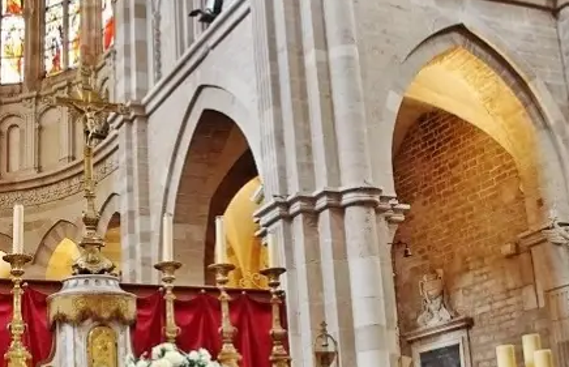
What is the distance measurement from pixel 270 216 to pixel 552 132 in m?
4.56

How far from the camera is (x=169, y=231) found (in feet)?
30.9

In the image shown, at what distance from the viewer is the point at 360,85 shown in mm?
11762

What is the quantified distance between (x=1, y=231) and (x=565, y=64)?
11.6 metres

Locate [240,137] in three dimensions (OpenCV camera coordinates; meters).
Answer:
(-0.69, -0.71, 15.67)

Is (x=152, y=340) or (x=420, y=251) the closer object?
(x=152, y=340)

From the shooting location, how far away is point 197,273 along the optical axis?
15755mm

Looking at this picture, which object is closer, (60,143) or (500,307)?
(500,307)

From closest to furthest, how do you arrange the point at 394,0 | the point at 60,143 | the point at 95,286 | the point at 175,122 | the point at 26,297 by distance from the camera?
1. the point at 95,286
2. the point at 26,297
3. the point at 394,0
4. the point at 175,122
5. the point at 60,143

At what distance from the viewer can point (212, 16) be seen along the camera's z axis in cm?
1428

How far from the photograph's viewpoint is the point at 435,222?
54.3 feet

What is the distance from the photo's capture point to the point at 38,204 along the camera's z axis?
2013cm

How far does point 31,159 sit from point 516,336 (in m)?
10.9

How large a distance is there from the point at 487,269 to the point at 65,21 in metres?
11.3

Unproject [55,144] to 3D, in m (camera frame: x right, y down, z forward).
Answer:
(-4.78, -0.82, 20.58)

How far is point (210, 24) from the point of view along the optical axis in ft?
47.6

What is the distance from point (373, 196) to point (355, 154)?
0.56 meters

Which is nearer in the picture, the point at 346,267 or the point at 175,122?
the point at 346,267

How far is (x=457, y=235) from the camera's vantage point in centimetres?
1599

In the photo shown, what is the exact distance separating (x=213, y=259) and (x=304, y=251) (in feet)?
18.0

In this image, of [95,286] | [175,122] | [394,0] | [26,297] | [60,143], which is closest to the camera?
[95,286]

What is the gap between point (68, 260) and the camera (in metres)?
20.0
